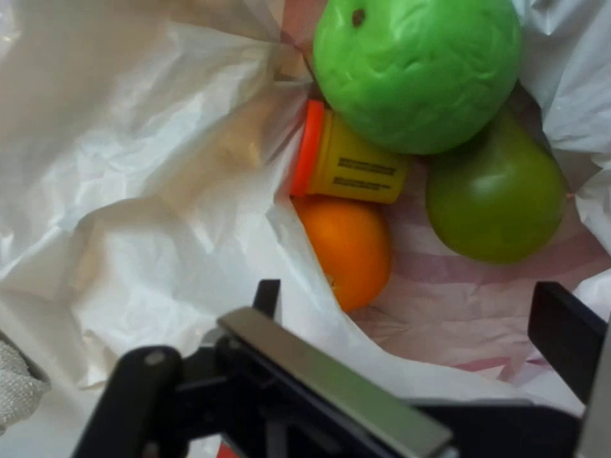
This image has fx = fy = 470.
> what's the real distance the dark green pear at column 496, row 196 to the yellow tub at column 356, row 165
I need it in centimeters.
Best guess: 6.6 cm.
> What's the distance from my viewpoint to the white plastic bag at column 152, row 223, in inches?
That's 8.4 in.
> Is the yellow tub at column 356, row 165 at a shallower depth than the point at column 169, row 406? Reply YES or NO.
NO
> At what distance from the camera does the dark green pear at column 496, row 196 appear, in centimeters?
About 21.0 cm from the camera.
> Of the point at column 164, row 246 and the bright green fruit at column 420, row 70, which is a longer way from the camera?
The point at column 164, row 246 is farther.
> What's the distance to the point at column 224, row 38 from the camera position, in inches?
It's about 7.7 in away.
